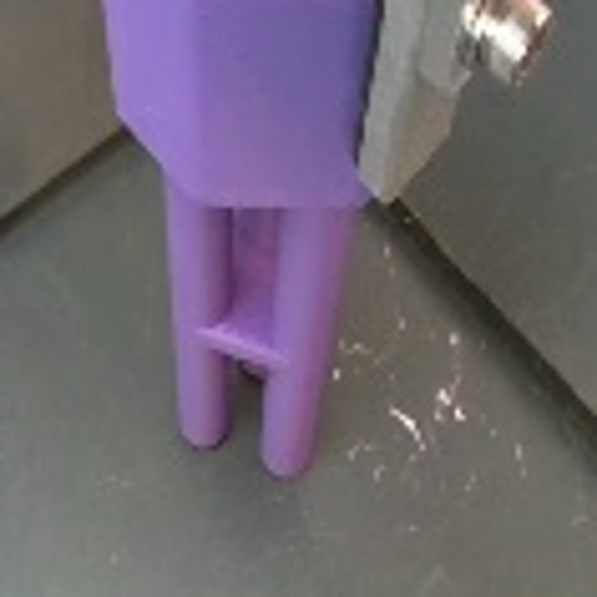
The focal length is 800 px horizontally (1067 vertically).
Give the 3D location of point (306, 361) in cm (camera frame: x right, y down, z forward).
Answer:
(0.2, 1.2, 21.5)

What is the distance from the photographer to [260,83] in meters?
0.13

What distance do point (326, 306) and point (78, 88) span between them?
0.443 feet

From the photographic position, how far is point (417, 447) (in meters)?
0.26

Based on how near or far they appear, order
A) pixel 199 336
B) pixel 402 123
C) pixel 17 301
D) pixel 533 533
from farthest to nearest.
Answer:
pixel 17 301, pixel 533 533, pixel 199 336, pixel 402 123

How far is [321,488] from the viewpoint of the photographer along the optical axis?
9.79 inches

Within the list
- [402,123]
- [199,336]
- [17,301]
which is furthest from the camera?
[17,301]

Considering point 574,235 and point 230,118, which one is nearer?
point 230,118

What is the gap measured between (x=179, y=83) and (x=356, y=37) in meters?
0.03

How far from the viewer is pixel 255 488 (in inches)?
9.74

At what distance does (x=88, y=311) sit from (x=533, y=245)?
148mm

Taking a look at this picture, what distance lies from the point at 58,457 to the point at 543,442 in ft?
0.50

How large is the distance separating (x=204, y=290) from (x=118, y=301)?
0.07 meters

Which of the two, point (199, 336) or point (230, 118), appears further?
point (199, 336)

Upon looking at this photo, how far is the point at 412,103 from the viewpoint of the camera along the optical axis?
13.0 cm

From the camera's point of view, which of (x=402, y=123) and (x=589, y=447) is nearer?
(x=402, y=123)

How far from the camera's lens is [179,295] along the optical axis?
21.4 cm

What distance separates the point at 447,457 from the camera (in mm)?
255

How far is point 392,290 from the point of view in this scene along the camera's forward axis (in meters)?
0.28

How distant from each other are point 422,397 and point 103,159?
13.6cm

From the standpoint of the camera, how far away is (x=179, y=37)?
12.9cm

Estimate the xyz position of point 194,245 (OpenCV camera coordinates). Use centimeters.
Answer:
(-2.6, -1.0, 19.8)

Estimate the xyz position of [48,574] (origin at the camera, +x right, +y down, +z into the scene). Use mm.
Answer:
(-74, 60, 233)
